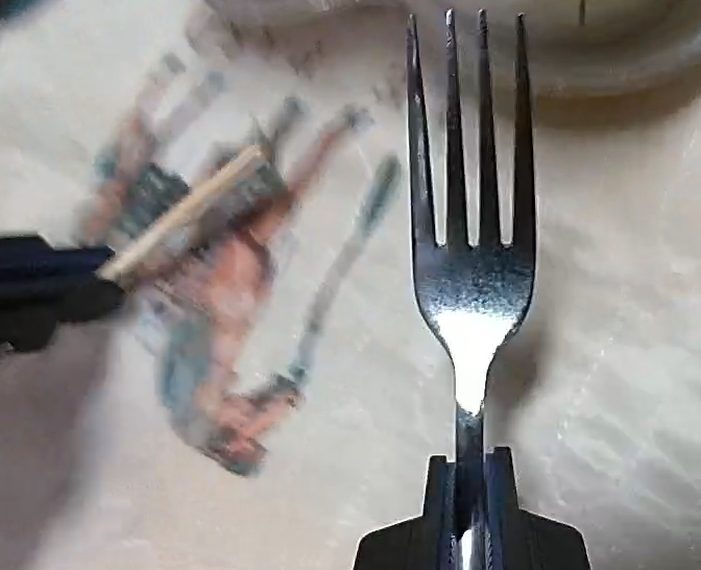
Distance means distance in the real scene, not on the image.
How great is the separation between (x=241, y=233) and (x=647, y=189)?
4.58 inches

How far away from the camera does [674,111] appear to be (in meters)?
0.158

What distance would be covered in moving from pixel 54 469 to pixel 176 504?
0.174 feet

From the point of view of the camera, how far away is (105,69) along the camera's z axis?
0.238 m

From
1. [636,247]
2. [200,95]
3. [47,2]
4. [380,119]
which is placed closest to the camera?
[636,247]

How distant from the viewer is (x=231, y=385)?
179 mm

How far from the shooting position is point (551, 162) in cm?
16.7

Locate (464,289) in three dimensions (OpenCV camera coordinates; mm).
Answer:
(23, 1, 129)

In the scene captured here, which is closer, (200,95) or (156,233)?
(156,233)

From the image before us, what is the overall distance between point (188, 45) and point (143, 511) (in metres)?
0.161

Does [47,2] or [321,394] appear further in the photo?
[47,2]

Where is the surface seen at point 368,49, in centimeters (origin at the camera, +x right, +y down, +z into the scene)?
(0.4, -7.5, 19.7)

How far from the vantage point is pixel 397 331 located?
16.9cm

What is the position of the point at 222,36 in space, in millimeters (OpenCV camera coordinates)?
(-49, -90, 220)

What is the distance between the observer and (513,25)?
0.477ft

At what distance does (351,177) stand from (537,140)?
54 millimetres

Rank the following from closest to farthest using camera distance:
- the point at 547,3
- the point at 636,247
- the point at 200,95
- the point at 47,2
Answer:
the point at 547,3, the point at 636,247, the point at 200,95, the point at 47,2

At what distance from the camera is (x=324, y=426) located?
0.167 m

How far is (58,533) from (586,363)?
173 millimetres

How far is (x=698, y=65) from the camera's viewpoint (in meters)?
0.159

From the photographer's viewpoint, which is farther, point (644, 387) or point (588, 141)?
point (588, 141)

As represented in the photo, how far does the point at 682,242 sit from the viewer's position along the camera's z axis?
5.82 inches

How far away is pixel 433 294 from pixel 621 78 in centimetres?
7.4
